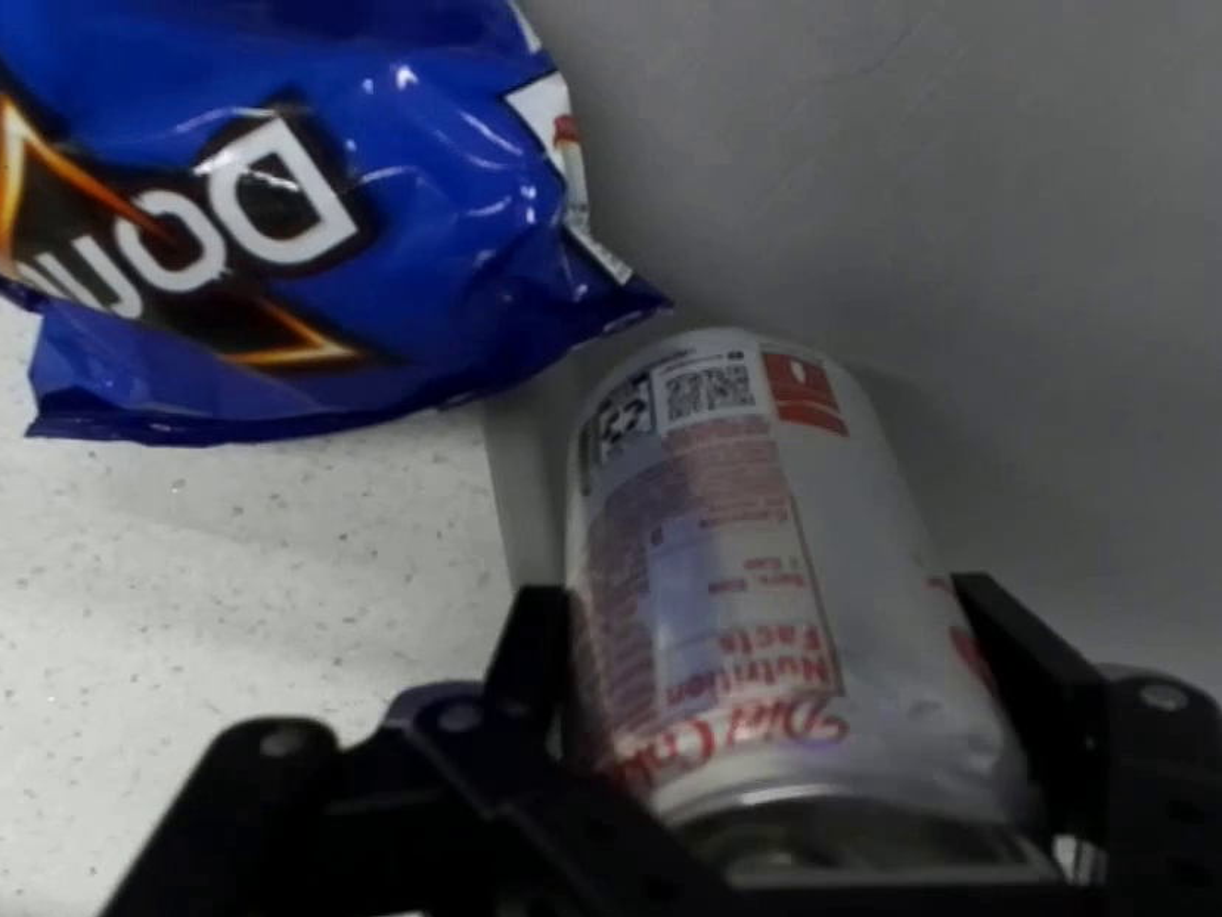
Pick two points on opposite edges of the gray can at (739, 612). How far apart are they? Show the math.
True span ≈ 5.2 cm
Endpoints: (573, 630), (950, 590)
Apparent span = sqrt((950 - 573)^2 + (630 - 590)^2) = 379 px
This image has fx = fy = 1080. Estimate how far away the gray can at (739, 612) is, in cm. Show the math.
Depth = focal length * true span / apparent span = 1080 * 5.2 / 379 = 14.8 cm
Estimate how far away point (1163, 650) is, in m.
0.275
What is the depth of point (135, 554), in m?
0.258
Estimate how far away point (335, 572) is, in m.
0.262
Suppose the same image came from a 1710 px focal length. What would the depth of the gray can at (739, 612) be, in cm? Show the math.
Depth = focal length * true span / apparent span = 1710 * 5.2 / 379 = 23.5 cm
